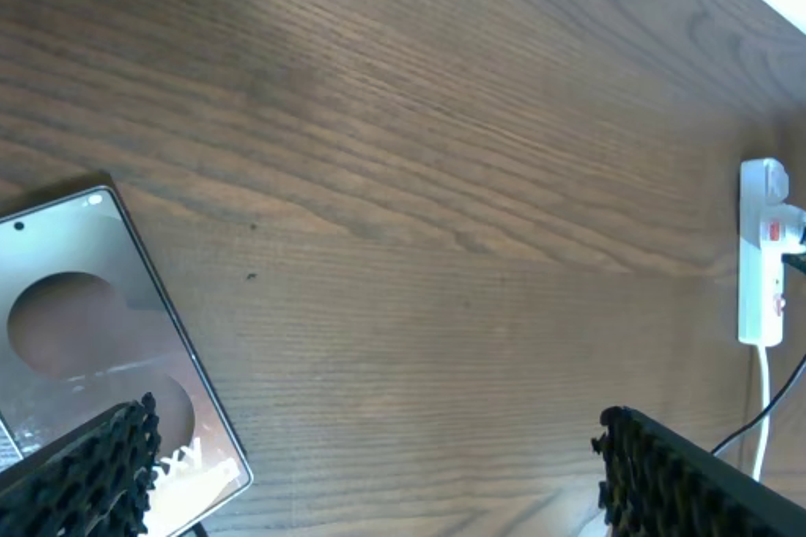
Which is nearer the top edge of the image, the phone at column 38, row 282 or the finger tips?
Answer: The phone at column 38, row 282
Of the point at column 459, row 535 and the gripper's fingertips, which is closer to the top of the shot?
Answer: The gripper's fingertips
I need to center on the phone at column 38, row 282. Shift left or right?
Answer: Left
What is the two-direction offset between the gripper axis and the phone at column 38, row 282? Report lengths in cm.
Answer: 14.7 centimeters to the left and 3.2 centimeters down
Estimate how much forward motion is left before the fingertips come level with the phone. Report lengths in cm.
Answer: 11.4 centimeters
